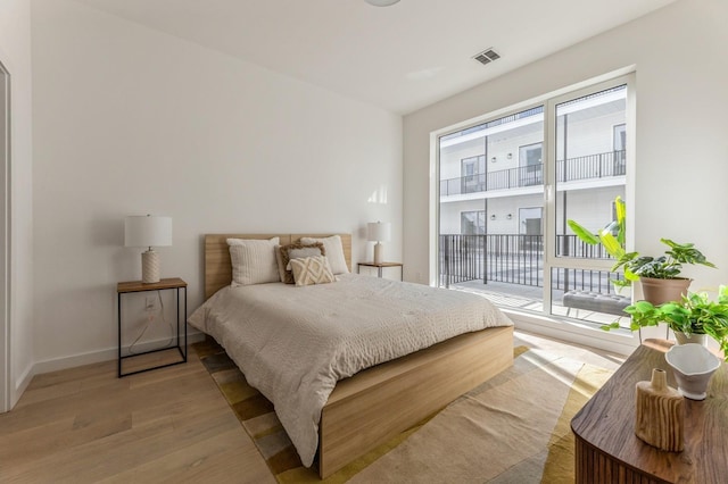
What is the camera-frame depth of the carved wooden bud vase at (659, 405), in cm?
88.3
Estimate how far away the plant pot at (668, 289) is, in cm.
224.2
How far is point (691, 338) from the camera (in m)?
1.292
